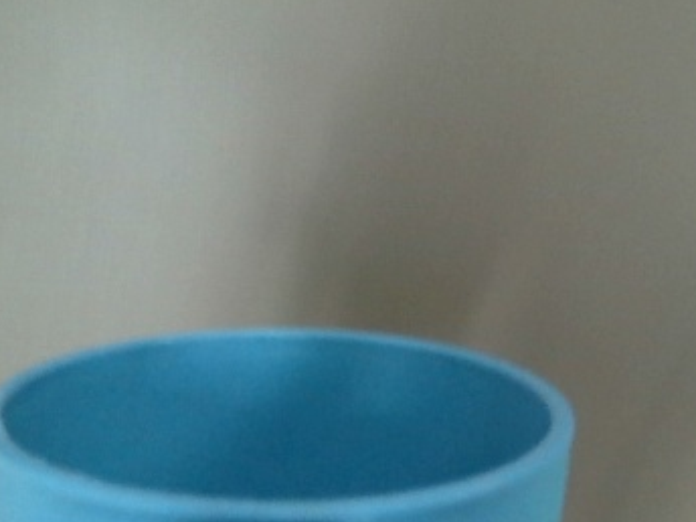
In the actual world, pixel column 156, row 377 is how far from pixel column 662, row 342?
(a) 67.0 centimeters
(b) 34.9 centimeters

(b) 34.9 centimeters

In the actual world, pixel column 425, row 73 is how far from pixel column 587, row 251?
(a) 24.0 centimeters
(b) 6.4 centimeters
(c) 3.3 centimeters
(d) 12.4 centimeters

(d) 12.4 centimeters

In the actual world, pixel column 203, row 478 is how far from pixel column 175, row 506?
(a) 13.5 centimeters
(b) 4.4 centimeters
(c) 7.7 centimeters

(c) 7.7 centimeters

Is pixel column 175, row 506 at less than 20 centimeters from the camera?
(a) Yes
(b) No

(a) Yes

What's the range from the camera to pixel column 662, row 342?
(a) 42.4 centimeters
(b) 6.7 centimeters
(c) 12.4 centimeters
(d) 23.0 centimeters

(a) 42.4 centimeters

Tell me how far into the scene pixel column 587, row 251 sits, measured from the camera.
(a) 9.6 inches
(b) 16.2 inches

(b) 16.2 inches

